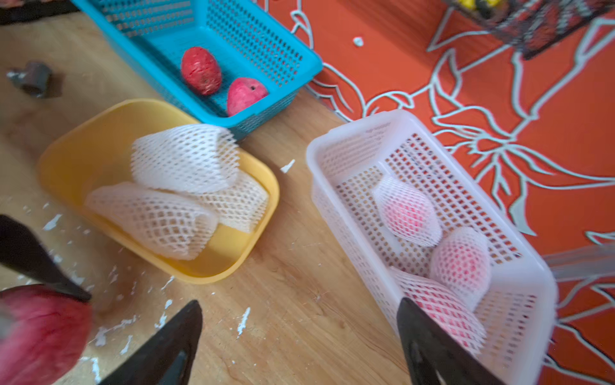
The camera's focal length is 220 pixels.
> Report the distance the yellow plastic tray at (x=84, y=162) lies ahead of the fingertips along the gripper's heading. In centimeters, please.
19.0 centimeters in the pointing direction.
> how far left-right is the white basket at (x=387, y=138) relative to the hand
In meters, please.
Best guess: 0.167 meters to the right.
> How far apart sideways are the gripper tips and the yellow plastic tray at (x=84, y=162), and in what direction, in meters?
Probably 0.275 meters to the left.
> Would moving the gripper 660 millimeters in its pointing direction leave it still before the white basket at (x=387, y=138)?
no
